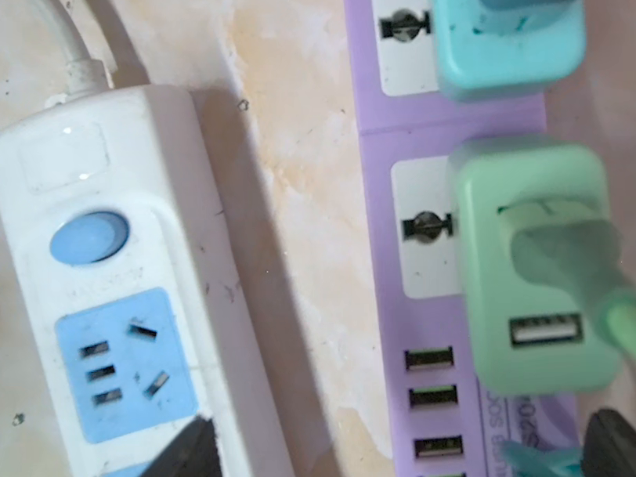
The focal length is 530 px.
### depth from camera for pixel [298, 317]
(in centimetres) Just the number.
18.0

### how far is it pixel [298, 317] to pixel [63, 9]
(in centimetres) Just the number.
11.5

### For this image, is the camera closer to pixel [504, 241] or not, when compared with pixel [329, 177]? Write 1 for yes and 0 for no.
1

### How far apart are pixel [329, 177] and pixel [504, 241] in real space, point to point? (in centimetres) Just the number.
9.0

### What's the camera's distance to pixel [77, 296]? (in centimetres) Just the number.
16.2

